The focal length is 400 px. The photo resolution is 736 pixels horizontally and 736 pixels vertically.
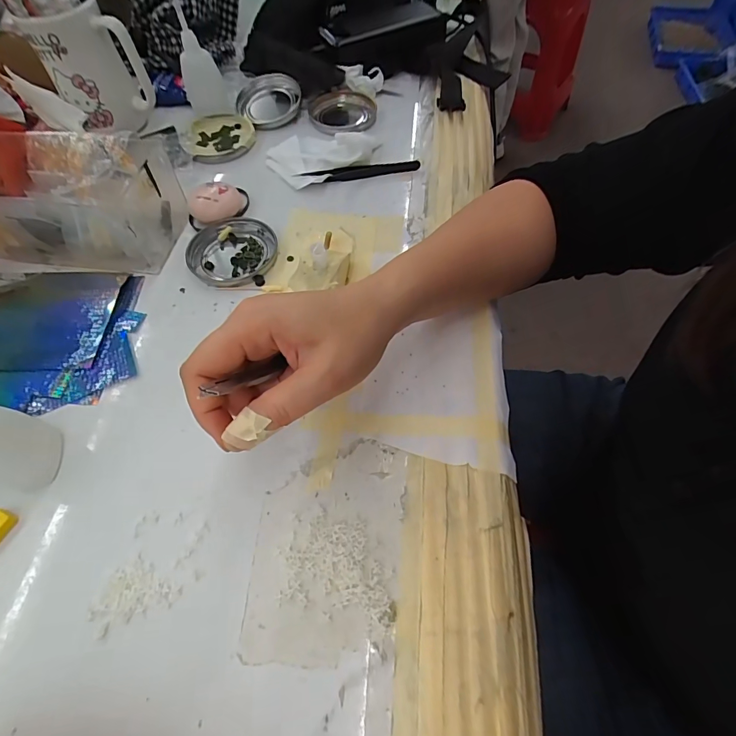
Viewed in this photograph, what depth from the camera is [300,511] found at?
255 millimetres

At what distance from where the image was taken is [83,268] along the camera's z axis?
366 millimetres

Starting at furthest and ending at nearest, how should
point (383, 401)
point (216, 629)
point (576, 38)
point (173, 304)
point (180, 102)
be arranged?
point (576, 38)
point (180, 102)
point (173, 304)
point (383, 401)
point (216, 629)

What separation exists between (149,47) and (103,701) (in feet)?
2.211

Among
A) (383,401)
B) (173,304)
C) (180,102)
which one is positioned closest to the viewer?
(383,401)

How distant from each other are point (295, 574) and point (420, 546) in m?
0.075

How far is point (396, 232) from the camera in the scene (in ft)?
1.249

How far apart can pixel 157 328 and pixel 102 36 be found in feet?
1.027

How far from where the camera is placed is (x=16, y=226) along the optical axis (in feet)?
1.095

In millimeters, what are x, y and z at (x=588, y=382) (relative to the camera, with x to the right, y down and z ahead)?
(272, 18, 500)

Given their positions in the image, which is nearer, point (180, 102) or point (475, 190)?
point (475, 190)

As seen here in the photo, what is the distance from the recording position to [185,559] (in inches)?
9.53

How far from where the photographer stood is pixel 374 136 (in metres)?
0.451

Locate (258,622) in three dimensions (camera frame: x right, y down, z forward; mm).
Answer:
(-61, 142, 226)

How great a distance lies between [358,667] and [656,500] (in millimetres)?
189

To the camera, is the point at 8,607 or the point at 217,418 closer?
the point at 217,418

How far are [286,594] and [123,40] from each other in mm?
530

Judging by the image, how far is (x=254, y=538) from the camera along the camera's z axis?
247mm

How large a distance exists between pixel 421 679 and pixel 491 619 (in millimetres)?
47

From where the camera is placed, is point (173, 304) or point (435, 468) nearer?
point (435, 468)

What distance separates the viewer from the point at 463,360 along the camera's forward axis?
30.9cm

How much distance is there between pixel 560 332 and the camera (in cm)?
119.5

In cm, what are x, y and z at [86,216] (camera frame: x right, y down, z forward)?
(-21.7, -11.7, 31.3)
